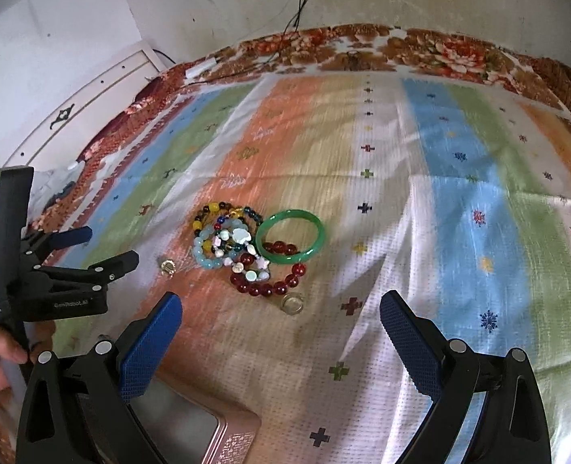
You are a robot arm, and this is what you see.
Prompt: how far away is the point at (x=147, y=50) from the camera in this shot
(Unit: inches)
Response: It's roughly 35.1 in from the lens.

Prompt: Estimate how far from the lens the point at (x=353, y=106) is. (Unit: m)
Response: Estimated at 0.418 m.

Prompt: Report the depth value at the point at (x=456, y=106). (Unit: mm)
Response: It's 371 mm away.

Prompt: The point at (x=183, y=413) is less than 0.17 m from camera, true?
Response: yep

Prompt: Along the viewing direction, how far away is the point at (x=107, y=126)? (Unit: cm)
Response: Maybe 74.6 cm.

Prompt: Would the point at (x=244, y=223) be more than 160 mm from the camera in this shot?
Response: yep

